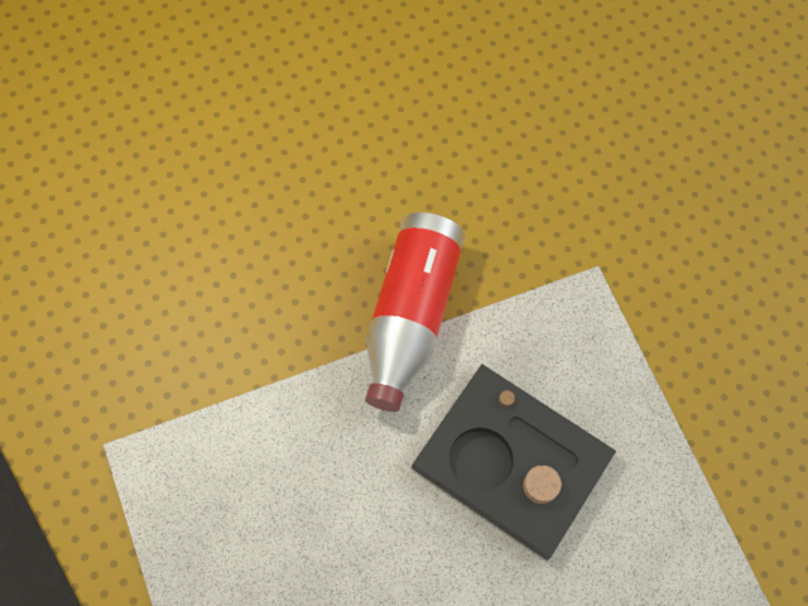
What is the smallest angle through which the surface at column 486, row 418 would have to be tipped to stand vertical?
roughly 90°
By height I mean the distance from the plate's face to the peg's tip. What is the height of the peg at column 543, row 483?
roughly 0.5 in
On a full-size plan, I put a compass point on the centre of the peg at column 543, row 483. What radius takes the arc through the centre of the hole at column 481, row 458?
roughly 2.1 in
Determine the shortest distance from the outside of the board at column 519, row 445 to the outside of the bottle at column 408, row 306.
roughly 1.3 in
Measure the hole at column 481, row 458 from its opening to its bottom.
roughly 0.5 in
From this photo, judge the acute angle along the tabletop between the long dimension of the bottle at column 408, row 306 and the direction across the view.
roughly 75°
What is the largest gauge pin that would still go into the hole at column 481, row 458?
roughly 2.1 in
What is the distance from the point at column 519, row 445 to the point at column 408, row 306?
roughly 5.8 in
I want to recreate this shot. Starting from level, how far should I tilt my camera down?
roughly 68°
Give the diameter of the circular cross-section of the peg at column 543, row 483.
roughly 1.1 in
